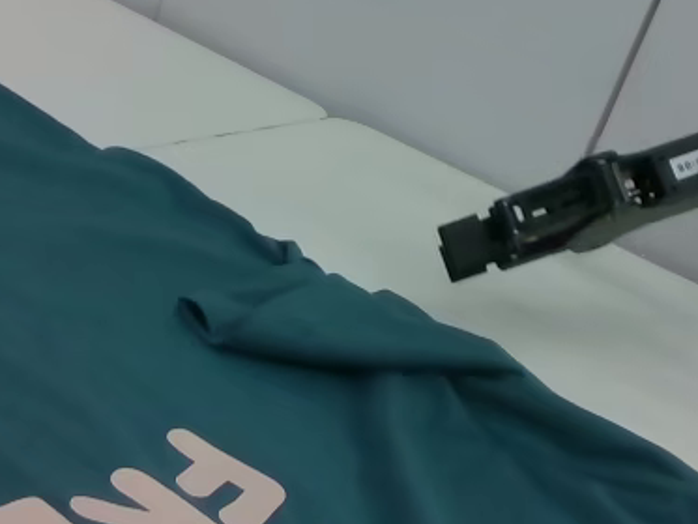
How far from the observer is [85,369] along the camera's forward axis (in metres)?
0.409

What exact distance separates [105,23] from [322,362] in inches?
20.10

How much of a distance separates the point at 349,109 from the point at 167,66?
0.150m

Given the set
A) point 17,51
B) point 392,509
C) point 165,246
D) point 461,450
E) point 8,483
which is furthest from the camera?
point 17,51

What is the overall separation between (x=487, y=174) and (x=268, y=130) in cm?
18.0

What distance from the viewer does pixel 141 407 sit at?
15.72 inches

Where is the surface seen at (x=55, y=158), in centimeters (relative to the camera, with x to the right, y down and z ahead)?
(-14.9, -5.3, 57.3)

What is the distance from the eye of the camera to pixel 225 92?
0.825 metres

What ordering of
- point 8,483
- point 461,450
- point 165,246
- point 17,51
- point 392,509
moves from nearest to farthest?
1. point 8,483
2. point 392,509
3. point 461,450
4. point 165,246
5. point 17,51

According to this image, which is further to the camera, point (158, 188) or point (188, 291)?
point (158, 188)

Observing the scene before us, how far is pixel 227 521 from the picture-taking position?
1.176ft

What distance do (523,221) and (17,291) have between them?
23.2cm

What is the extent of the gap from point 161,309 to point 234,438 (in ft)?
0.289

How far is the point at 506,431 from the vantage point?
47.0cm

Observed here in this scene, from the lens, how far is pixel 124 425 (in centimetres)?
38.5

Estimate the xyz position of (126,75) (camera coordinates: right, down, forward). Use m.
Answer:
(-0.153, -0.128, 0.775)

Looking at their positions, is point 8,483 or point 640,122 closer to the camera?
point 8,483

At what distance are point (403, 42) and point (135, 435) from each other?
0.544 m

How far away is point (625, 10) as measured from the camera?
0.795 m

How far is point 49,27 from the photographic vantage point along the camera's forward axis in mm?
815

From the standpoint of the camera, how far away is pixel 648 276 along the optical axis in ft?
2.549

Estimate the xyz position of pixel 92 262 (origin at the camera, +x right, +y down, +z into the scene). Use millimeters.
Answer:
(-110, 0, 486)
